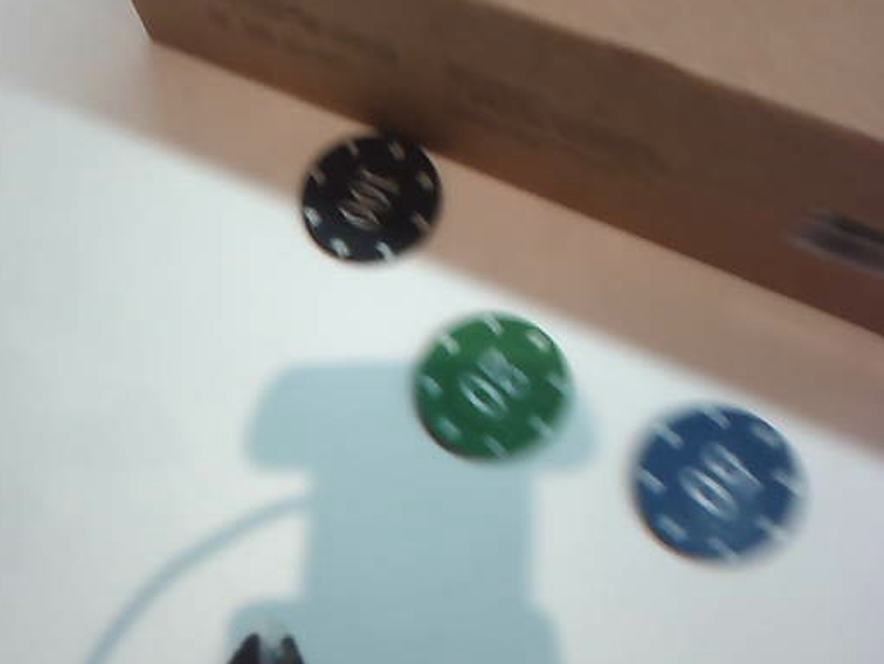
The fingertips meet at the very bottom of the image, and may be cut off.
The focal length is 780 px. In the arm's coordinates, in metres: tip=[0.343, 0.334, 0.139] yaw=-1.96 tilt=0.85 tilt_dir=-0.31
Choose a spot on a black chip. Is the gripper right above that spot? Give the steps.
Black chip: pixel (373, 187)
Spot straight below the gripper: (343, 603)
Gap right in the image ≈ 0.007 m
Gap up in the image ≈ 0.107 m
Image right, in the arm's axes = (cos(yaw), sin(yaw)) = (cos(-1.96), sin(-1.96)) = (-0.379, -0.925)
Image up, in the arm's axes = (-sin(yaw), cos(yaw)) = (0.925, -0.379)
Move = gap right × image right + gap up × image up = 0.007 × (-0.379, -0.925) + 0.107 × (0.925, -0.379) = (0.096, -0.047) m
Target = tip + move = (0.343, 0.334) + (0.096, -0.047) = (0.439, 0.287) m
Length of the move = √(0.096² + (-0.047)²) = 0.107 m
Lined up (within 0.02 m)? 0.107 ≥ 0.02, so no
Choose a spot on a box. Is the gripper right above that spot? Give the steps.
Box: pixel (674, 80)
Spot straight below the gripper: (343, 603)
Gap right in the image ≈ 0.065 m
Gap up in the image ≈ 0.095 m
Image right, in the arm's axes = (cos(yaw), sin(yaw)) = (cos(-1.96), sin(-1.96)) = (-0.379, -0.925)
Image up, in the arm's axes = (-sin(yaw), cos(yaw)) = (0.925, -0.379)
Move = gap right × image right + gap up × image up = 0.065 × (-0.379, -0.925) + 0.095 × (0.925, -0.379) = (0.063, -0.096) m
Target = tip + move = (0.343, 0.334) + (0.063, -0.096) = (0.406, 0.238) m
Length of the move = √(0.063² + (-0.096)²) = 0.115 m
Lined up (within 0.02 m)? 0.115 ≥ 0.02, so no
